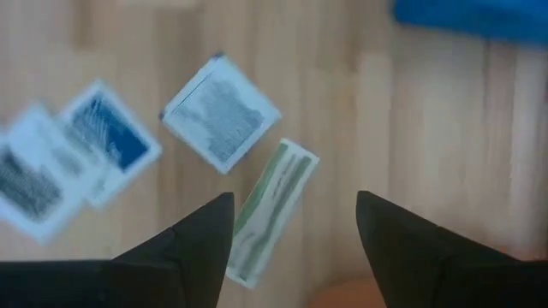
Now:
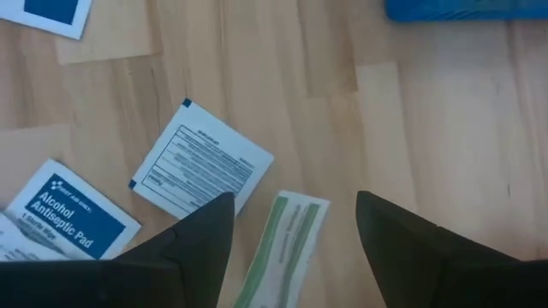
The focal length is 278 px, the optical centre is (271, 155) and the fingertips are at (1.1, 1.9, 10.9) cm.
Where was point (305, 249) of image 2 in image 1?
[294, 193]
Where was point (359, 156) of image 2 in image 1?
[349, 128]
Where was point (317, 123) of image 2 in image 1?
[320, 93]
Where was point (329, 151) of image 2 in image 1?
[326, 118]
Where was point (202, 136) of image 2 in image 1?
[226, 85]
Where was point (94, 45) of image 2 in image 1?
out of view
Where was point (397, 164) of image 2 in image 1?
[379, 143]
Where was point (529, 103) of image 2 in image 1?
[491, 109]
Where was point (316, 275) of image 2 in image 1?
[299, 216]
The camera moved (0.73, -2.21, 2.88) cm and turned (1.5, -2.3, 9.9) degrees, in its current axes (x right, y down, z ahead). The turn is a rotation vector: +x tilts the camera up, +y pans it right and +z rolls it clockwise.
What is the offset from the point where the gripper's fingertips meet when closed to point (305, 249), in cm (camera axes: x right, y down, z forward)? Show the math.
Same point in image 1: (294, 193)
Lens distortion: small
Corrected for the turn = (294, 193) rotated by (-1.5, 2.3, -9.9) degrees = (312, 195)
Shift in y = 195 - 249 = -54 px
Pixels from centre = 195 - 155 = 40 px
Depth = (focal length * move down - pixels from centre * move ahead) / shift = (278 * (-2.21) - 40 * 2.88) / (-54) = (-614.38 - 115.2) / (-54) = -729.58 / (-54) = 13.5 cm
Right of the camera = (x - centre x) * depth / focal length = (305 - 271) * 13.5 / 278 = 1.7 cm
Down from the camera = (y - centre y) * depth / focal length = (249 - 155) * 13.5 / 278 = 4.6 cm
Offset = (right, down, depth) - fingertips = (1.7, 4.6, 13.5) - (1.1, 1.9, 10.9) = (0.6, 2.7, 2.6) cm
Between the fingers? no
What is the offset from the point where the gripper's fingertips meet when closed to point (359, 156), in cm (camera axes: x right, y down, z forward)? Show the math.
Same point in image 1: (349, 128)
Lens distortion: small
Corrected for the turn = (349, 128) rotated by (-1.5, 2.3, -9.9) degrees = (356, 121)
Shift in y = 121 - 156 = -35 px
Pixels from centre = 121 - 155 = -34 px
Depth = (focal length * move down - pixels from centre * move ahead) / shift = (278 * (-2.21) - (-34) * 2.88) / (-35) = (-614.38 - (-97.92)) / (-35) = -516.46 / (-35) = 14.8 cm
Right of the camera = (x - centre x) * depth / focal length = (359 - 271) * 14.8 / 278 = 4.7 cm
Down from the camera = (y - centre y) * depth / focal length = (156 - 155) * 14.8 / 278 = 0.1 cm
Offset = (right, down, depth) - fingertips = (4.7, 0.1, 14.8) - (1.1, 1.9, 10.9) = (3.6, -1.8, 3.9) cm
Between the fingers? no
